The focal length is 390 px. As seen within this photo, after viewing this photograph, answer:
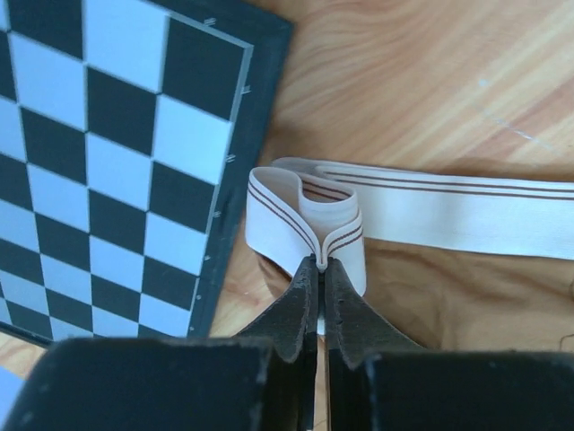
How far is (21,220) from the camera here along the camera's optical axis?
0.847 feet

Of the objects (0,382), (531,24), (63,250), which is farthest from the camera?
(0,382)

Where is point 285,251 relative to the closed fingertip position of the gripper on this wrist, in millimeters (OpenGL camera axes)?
(-14, 5, -1)

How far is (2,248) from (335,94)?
0.250m

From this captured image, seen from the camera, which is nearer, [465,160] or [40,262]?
[465,160]

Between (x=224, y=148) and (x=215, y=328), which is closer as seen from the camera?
(x=224, y=148)

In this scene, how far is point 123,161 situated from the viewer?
21.0 cm

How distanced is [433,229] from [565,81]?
0.084 metres

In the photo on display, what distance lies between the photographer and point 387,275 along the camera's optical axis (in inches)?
7.95

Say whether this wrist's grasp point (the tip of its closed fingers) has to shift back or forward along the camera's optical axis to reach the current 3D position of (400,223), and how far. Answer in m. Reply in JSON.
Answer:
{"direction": "forward", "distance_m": 0.041}

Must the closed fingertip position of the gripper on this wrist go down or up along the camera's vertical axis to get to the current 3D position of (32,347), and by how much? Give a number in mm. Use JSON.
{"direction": "down", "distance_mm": 111}

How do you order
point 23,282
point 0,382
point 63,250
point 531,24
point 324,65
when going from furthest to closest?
point 0,382
point 23,282
point 63,250
point 324,65
point 531,24

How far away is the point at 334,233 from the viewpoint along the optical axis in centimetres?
14.1

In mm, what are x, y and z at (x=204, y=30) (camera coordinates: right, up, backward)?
(-33, 75, -161)

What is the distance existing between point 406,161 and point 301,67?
2.65 inches

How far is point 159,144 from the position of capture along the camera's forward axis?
0.198 m

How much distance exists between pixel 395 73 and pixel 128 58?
11.8cm

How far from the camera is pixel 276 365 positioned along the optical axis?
1.43 inches

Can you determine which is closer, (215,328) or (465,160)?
(465,160)

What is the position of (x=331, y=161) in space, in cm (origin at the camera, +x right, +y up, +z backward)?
(2.3, 2.8, -20.0)

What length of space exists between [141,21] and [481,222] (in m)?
0.174

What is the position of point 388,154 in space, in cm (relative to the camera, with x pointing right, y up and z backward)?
(5.1, 3.0, -18.9)

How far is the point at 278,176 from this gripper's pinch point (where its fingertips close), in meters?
0.039

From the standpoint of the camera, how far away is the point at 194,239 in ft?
0.749

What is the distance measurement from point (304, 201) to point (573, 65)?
123 millimetres

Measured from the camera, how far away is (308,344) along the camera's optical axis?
7.1 centimetres

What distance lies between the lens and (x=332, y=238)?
14.0 cm
